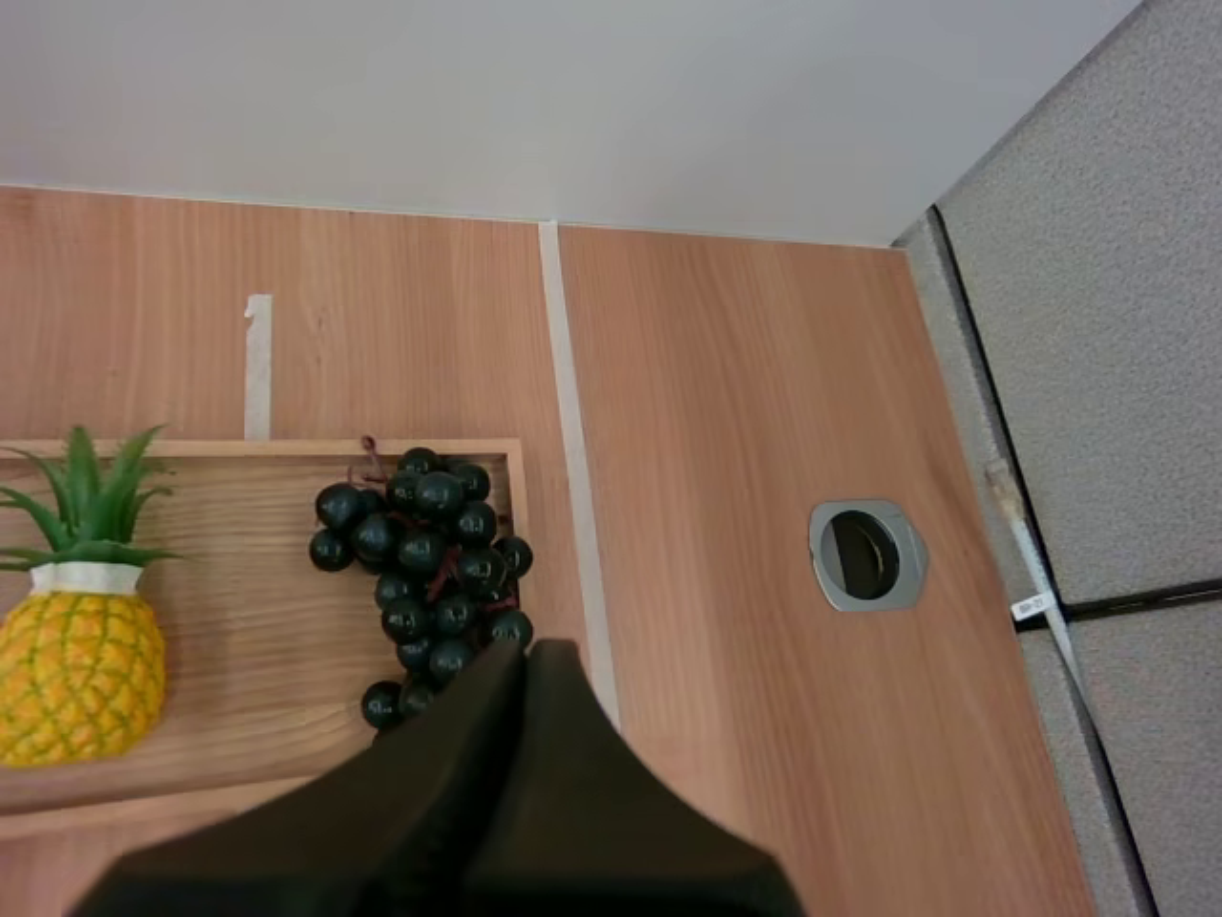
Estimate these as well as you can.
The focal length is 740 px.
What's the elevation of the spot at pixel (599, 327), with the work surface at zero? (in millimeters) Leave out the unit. 0
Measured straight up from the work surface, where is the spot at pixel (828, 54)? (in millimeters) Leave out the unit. 148
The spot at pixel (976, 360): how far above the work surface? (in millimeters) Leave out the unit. 33
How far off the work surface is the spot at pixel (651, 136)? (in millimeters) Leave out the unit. 79
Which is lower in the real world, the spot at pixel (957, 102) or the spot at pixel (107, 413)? spot at pixel (107, 413)
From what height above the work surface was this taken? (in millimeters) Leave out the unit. 384
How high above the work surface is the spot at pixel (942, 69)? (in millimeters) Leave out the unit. 149
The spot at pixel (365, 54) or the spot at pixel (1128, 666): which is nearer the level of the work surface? spot at pixel (1128, 666)
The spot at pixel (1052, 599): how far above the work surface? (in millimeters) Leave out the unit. 36
